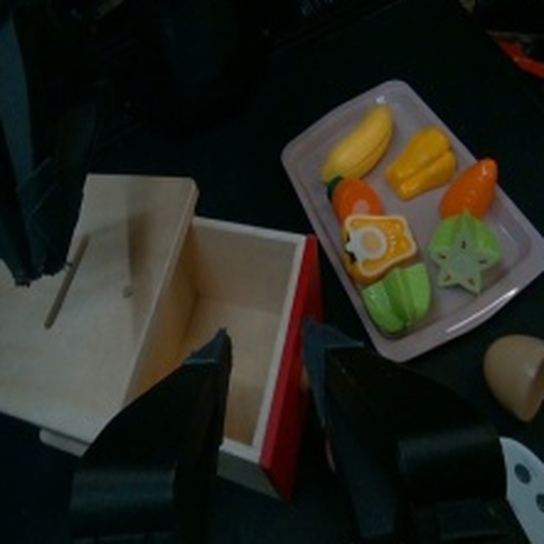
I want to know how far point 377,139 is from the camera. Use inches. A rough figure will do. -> 16 inches or so.
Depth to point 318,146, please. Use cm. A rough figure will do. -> The depth is 44 centimetres.
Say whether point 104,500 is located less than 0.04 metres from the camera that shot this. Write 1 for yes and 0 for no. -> 0
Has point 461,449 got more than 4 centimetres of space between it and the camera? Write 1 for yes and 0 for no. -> 1
